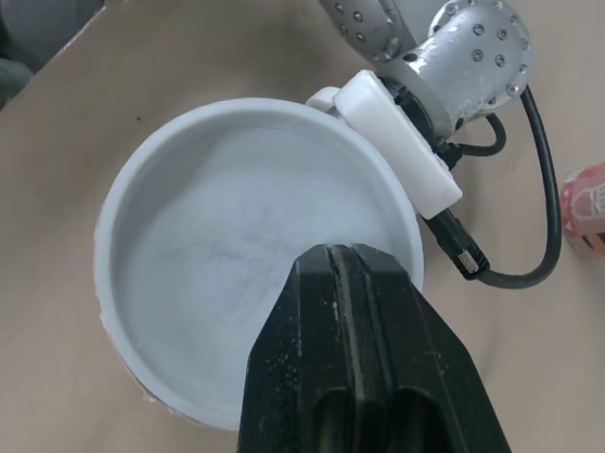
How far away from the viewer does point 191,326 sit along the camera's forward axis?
0.096 meters

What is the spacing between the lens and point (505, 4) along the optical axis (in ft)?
0.571

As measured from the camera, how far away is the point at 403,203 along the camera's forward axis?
0.098 metres

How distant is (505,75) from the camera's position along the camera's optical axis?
0.171 metres

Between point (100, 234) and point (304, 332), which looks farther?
point (100, 234)

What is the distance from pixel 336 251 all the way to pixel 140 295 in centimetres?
4.4

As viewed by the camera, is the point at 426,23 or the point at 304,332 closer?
the point at 304,332

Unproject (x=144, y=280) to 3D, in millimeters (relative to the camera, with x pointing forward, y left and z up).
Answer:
(94, 35, -12)

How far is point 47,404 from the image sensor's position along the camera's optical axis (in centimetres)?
17.9

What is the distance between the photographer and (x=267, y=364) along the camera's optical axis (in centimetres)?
6.1

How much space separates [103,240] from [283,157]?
0.044m

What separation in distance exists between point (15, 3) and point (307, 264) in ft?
0.830

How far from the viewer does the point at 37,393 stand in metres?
0.179

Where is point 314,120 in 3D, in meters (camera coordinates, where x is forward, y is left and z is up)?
(0.095, -0.003, 0.024)

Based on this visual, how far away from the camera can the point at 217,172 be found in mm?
101

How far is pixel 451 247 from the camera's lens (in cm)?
16.9

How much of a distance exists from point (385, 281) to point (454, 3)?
0.149 meters

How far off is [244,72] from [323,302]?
0.611 ft

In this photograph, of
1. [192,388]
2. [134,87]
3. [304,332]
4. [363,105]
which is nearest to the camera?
[304,332]

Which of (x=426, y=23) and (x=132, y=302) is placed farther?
(x=426, y=23)

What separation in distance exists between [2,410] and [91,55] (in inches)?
6.53

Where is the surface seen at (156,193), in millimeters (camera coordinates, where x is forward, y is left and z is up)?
(94, 33, 7)

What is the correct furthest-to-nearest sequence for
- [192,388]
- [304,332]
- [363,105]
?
[363,105], [192,388], [304,332]
